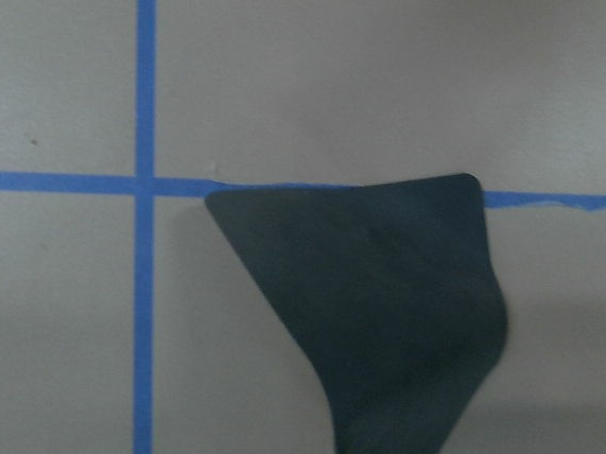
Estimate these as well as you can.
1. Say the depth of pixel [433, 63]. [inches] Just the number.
10.6
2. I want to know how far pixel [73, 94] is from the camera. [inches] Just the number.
9.9
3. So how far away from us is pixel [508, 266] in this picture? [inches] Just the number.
11.0
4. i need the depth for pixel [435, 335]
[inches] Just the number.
10.5
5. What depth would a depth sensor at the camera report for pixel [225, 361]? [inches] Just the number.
10.2
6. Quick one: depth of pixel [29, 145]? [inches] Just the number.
9.9
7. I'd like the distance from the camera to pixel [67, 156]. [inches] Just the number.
10.0
